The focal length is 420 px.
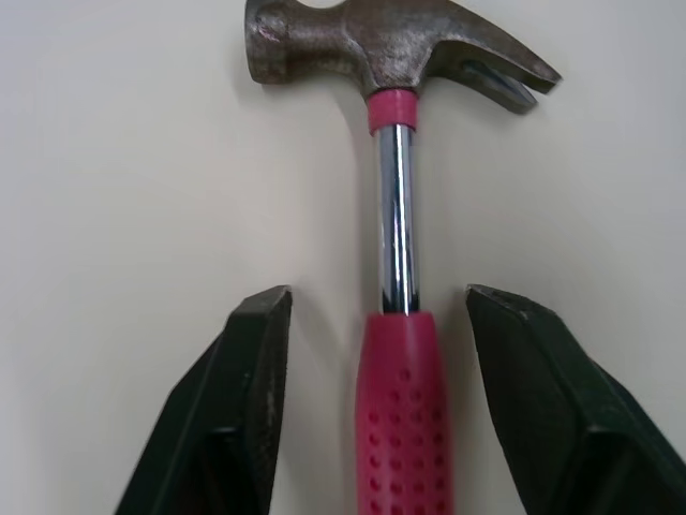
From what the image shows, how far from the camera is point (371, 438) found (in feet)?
0.301

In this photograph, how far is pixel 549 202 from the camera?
10.2cm

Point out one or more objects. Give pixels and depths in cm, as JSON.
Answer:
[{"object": "hammer", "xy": [397, 215], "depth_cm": 10.0}]

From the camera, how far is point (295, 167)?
10.4 centimetres

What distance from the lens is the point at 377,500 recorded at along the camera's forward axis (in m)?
0.086

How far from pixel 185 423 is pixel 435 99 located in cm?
8.8

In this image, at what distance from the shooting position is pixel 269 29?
92 millimetres

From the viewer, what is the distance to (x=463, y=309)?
3.93 inches

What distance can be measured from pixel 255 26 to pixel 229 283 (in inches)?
2.32

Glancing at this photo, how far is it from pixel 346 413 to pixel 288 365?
0.057ft

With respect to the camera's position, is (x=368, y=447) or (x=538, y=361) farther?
(x=368, y=447)

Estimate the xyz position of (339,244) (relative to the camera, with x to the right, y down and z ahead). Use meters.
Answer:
(-0.001, -0.003, 0.102)

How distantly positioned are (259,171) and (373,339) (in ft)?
0.162

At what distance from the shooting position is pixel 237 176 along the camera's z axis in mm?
105

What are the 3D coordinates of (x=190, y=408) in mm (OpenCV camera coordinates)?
(-23, 22, 63)

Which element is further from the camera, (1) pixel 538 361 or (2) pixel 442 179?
(2) pixel 442 179

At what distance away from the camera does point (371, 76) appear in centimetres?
10.0
